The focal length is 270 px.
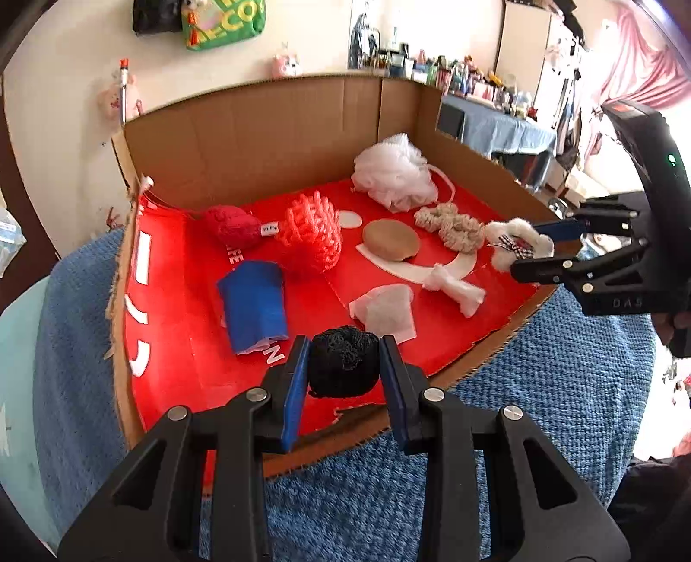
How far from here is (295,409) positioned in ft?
0.258

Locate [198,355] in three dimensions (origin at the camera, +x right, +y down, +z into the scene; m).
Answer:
(-0.092, 0.051, 0.148)

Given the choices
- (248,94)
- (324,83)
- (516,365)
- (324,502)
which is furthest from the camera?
(324,83)

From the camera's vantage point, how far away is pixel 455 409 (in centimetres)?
6.7

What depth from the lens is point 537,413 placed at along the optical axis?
140mm

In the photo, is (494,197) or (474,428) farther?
(494,197)

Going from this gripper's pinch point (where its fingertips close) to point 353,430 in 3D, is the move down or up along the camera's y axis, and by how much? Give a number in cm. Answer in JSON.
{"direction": "down", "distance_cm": 3.9}

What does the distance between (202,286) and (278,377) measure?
5.52 inches

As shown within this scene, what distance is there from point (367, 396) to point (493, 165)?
10.22 inches

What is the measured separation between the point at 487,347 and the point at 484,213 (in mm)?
184

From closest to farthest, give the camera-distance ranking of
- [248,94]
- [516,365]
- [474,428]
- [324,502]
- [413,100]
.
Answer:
[474,428], [324,502], [516,365], [248,94], [413,100]

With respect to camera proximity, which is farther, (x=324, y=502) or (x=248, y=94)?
(x=248, y=94)

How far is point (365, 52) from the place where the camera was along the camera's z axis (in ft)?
3.288

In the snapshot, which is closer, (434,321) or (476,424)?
(476,424)

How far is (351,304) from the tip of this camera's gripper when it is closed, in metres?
0.064

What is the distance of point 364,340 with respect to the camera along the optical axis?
0.114m

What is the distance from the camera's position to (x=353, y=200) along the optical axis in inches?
11.57

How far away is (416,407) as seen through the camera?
0.072m

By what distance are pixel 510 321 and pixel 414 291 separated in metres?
0.082

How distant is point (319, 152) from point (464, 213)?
181 millimetres

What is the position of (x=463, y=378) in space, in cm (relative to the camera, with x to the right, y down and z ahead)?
(6.4, 5.4, 12.3)

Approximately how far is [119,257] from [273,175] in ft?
0.612

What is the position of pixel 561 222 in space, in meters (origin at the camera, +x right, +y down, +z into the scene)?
(0.173, -0.042, 0.156)

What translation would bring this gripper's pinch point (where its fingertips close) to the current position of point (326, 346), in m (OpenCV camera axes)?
(-0.007, -0.006, -0.025)

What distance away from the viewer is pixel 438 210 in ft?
0.865

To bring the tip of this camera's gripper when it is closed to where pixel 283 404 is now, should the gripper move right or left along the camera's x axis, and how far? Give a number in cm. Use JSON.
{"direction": "left", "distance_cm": 1.8}

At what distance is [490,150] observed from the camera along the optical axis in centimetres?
95.4
